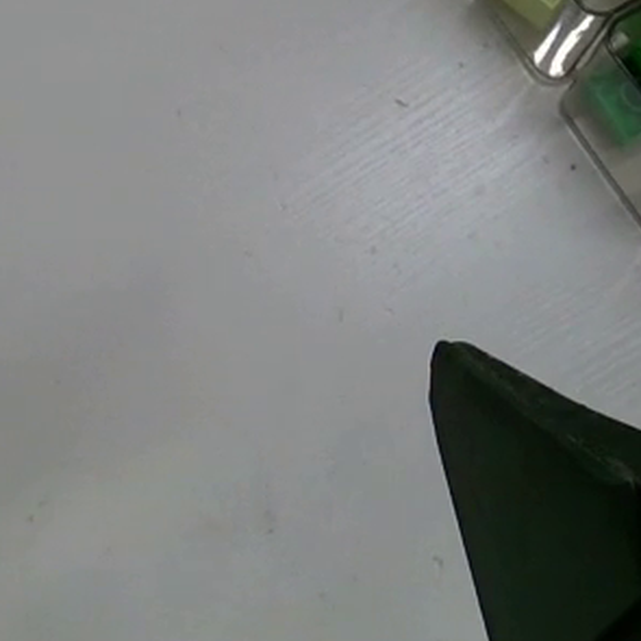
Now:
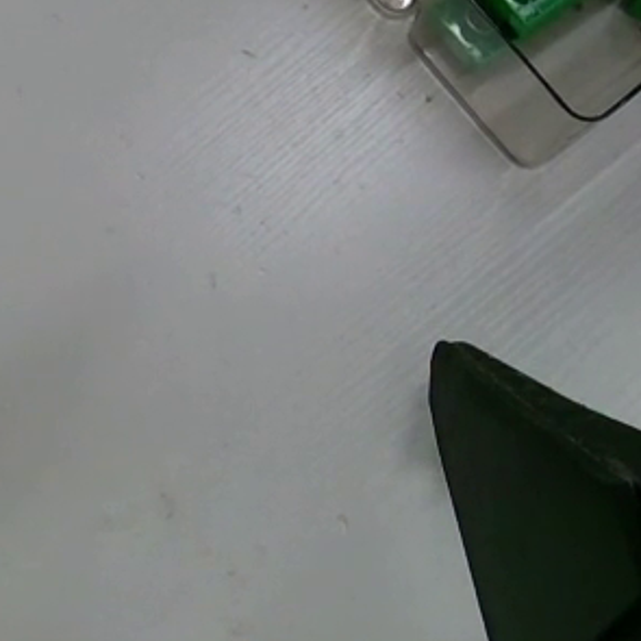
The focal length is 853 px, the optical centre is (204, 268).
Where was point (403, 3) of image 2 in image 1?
[559, 72]
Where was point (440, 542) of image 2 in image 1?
hidden
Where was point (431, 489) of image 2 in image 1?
hidden
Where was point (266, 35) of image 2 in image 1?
[420, 88]
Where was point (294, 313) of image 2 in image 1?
[415, 356]
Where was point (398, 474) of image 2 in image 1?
hidden
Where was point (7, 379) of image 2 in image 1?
[135, 379]
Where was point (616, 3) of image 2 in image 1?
out of view
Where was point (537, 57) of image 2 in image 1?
out of view
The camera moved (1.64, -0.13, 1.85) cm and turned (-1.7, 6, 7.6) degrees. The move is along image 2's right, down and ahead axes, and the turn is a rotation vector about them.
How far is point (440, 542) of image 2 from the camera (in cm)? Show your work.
In image 1: hidden, so can't triangulate
Depth by eye ≈ 30.8 cm
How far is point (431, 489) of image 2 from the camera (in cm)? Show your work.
In image 1: hidden, so can't triangulate
Depth by eye ≈ 31.1 cm
